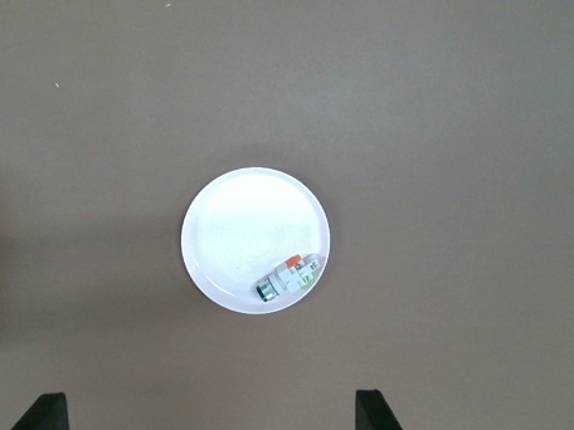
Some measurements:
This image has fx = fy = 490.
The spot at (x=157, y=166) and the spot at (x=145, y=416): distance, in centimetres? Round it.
34 cm
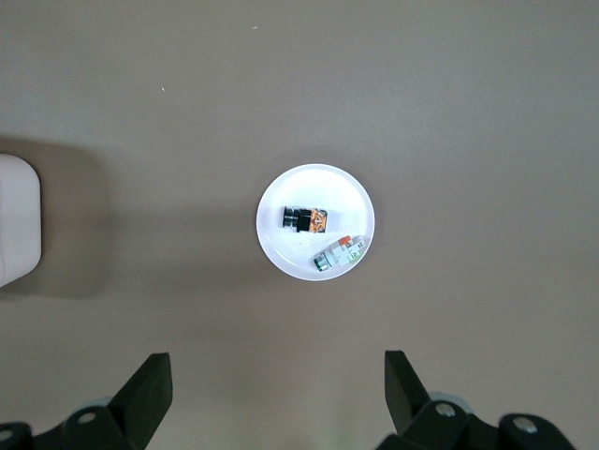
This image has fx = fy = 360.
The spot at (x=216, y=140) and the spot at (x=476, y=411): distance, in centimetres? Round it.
64 cm
